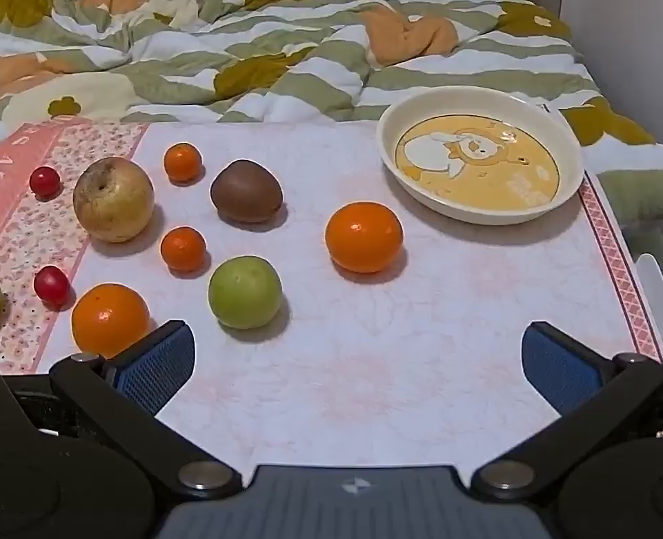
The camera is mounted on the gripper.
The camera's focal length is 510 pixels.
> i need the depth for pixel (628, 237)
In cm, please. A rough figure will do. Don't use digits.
Sixty-six centimetres.
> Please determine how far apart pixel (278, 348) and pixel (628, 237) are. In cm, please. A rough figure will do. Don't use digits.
Fifty-six centimetres.
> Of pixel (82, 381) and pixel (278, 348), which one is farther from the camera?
Pixel (278, 348).
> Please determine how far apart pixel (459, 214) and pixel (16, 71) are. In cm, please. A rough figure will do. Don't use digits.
One hundred two centimetres.
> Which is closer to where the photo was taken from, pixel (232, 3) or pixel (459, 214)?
Pixel (459, 214).
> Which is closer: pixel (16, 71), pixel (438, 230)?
Pixel (438, 230).
